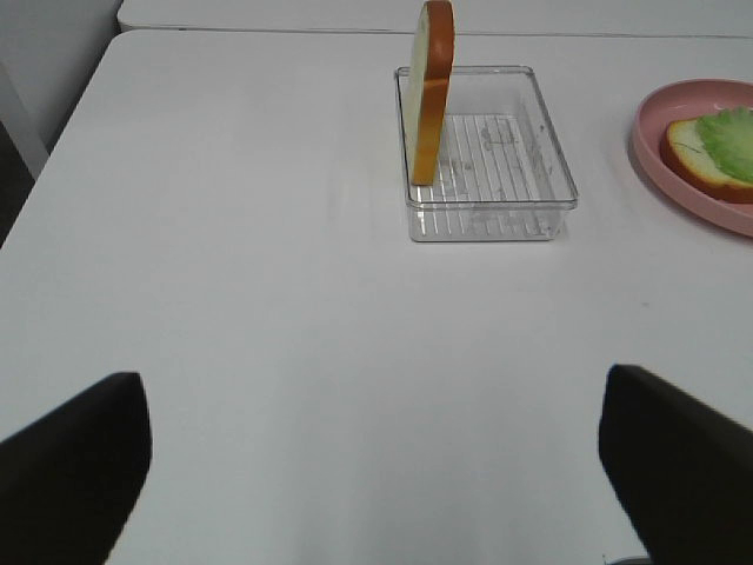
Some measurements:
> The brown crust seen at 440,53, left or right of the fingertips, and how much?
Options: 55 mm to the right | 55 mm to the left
55 mm to the right
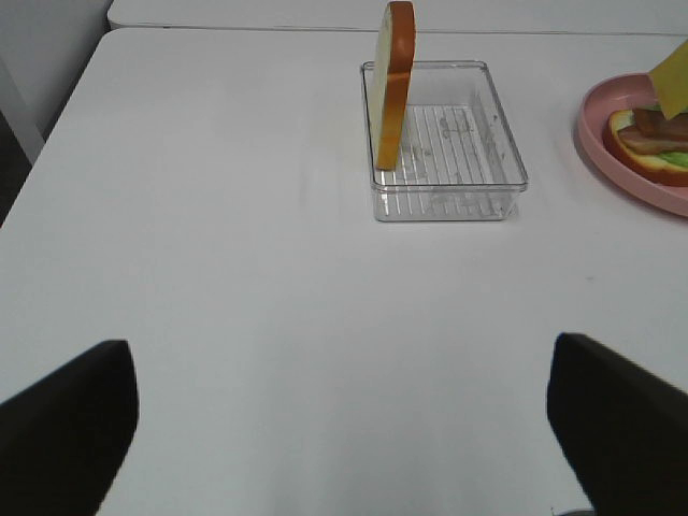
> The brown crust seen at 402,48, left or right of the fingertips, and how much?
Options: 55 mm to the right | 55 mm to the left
55 mm to the right
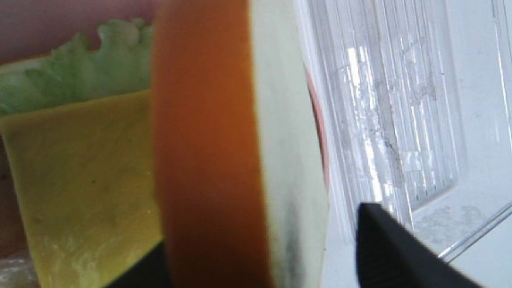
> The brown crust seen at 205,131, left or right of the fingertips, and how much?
13 mm to the left
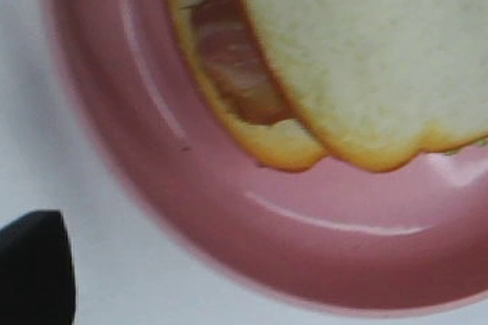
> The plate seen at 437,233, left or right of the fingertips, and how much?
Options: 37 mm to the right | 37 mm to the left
37 mm to the right
